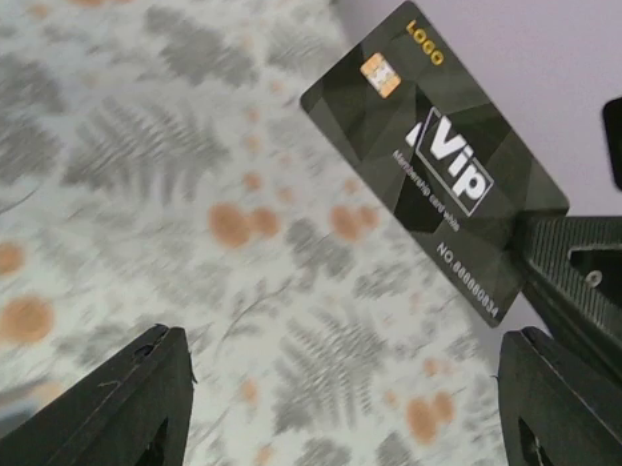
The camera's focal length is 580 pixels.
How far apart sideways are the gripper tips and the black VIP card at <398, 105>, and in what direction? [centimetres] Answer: Right: 1.5 centimetres
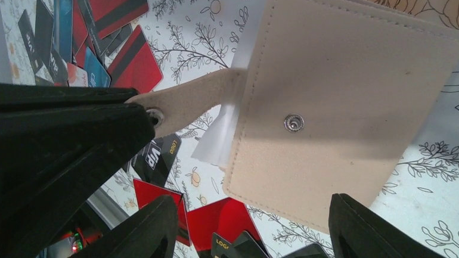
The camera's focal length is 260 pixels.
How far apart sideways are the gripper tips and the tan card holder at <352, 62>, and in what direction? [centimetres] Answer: Right: 3.7 centimetres
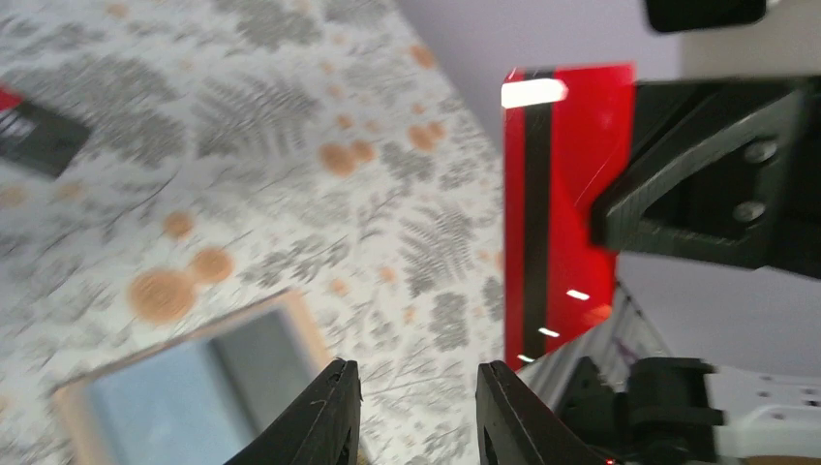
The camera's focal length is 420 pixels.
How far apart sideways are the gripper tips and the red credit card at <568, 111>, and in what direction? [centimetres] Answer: Right: 3.9 centimetres
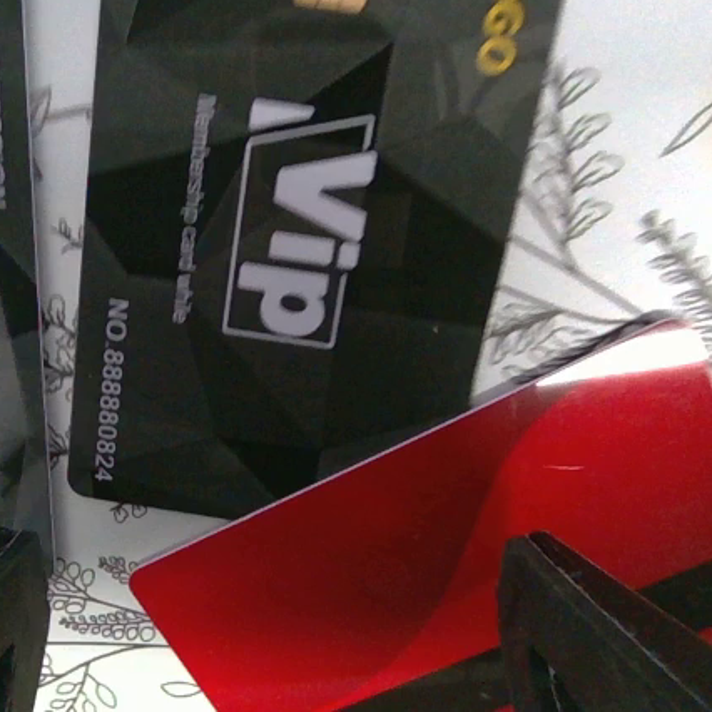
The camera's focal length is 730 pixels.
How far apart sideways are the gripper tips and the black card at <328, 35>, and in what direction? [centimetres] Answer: Right: 0.6 centimetres
